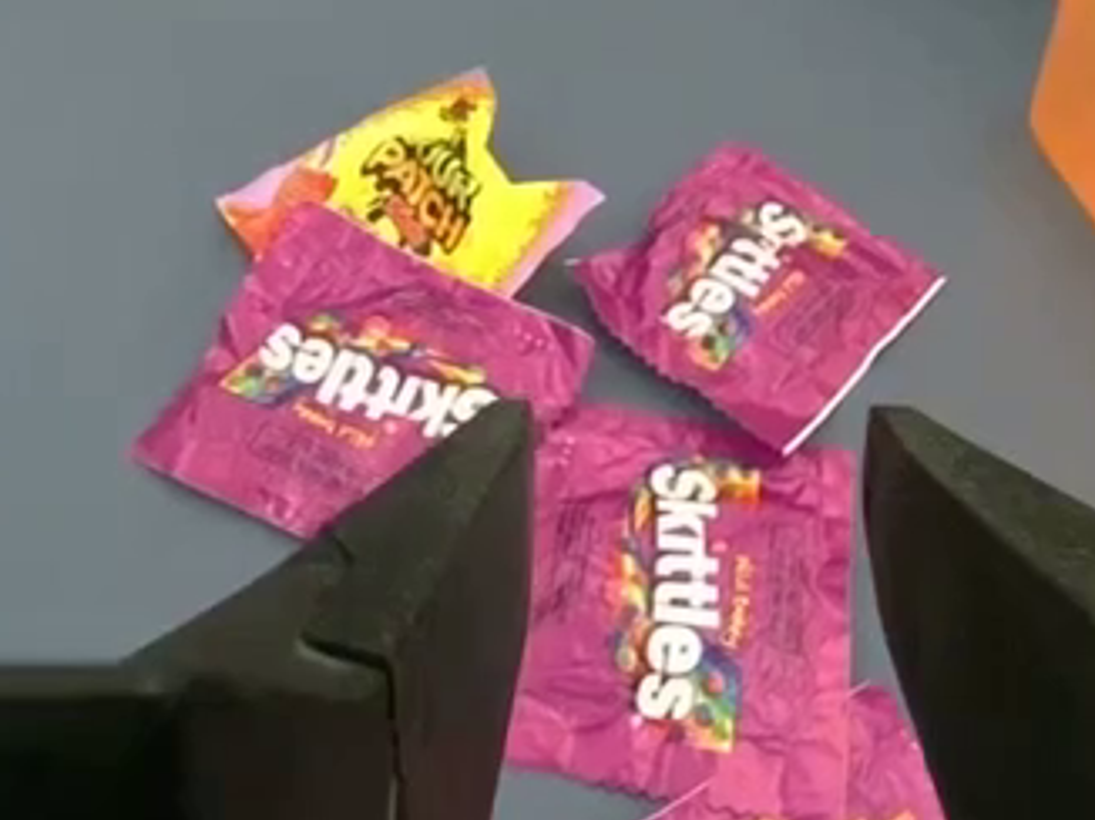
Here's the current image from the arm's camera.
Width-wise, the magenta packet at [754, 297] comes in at 7cm.
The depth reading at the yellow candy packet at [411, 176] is 28cm.
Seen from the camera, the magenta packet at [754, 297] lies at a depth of 27cm.
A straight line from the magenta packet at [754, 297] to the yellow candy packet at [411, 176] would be 9cm long.
